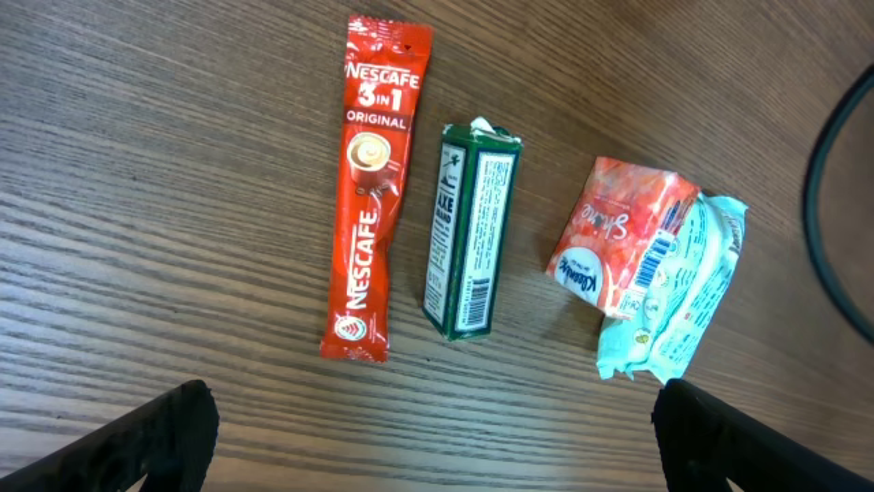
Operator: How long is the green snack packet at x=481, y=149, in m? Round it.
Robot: Around 0.10 m
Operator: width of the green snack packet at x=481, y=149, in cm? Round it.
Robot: Around 3 cm
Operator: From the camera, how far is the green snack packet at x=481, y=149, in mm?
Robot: Around 180 mm
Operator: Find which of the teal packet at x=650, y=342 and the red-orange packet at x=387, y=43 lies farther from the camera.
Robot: The teal packet
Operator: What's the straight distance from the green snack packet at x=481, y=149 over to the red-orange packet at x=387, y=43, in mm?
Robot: Around 57 mm
